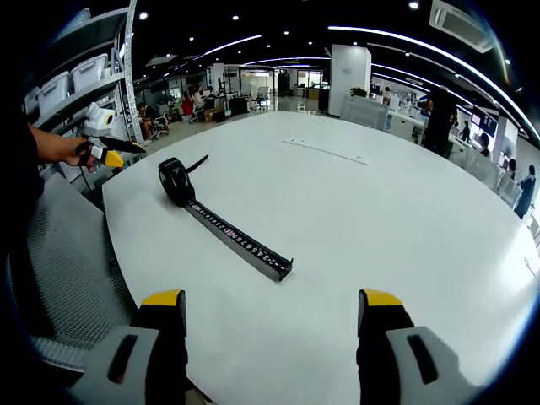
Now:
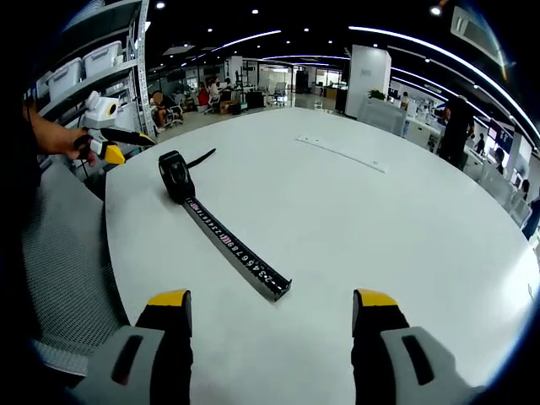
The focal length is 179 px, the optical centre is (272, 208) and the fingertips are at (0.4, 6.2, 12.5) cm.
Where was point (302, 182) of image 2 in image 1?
[294, 180]
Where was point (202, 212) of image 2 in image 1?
[205, 212]
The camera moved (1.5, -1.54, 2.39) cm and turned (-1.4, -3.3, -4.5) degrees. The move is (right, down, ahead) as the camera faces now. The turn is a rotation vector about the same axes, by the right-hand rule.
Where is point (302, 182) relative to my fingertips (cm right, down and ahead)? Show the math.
In image 1: (294, 180)
Lens distortion: small
Corrected for the turn = (294, 180) rotated by (1.4, 3.3, 4.5) degrees = (307, 177)
Disparity in x = 307 - 302 = 5 px, too small to triangulate
Depth by eye ≈ 35.3 cm
Right of the camera = (x - centre x) * depth / focal length = (302 - 272) * 35.3 / 179 = 5.9 cm
Down from the camera = (y - centre y) * depth / focal length = (182 - 208) * 35.3 / 179 = -5.1 cm
From the fingertips = (right, down, depth) - fingertips = (5.9, -5.1, 35.3) - (0.4, 6.2, 12.5) = (5.5, -11.3, 22.8) cm
Would closing now pinch that exact spot? no
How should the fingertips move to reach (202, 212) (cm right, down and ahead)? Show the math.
In image 1: (205, 212)
Lens distortion: small
Corrected for the turn = (205, 212) rotated by (1.4, 3.3, 4.5) degrees = (217, 203)
Disparity in x = 217 - 202 = 15 px
Pixels from centre = 217 - 272 = -55 px
Depth = (focal length * move right - pixels from centre * move ahead) / disparity = (179 * 1.5 - (-55) * 2.39) / 15 = (268.5 - (-131.45)) / 15 = 399.95 / 15 = 26.7 cm
Right of the camera ≈ -11.0 cm
Down from the camera ≈ 0.6 cm
From the fingertips = (right, down, depth) - fingertips = (-11.0, 0.6, 26.7) - (0.4, 6.2, 12.5) = (-11.4, -5.6, 14.2) cm
Would closing now pinch that exact spot? no
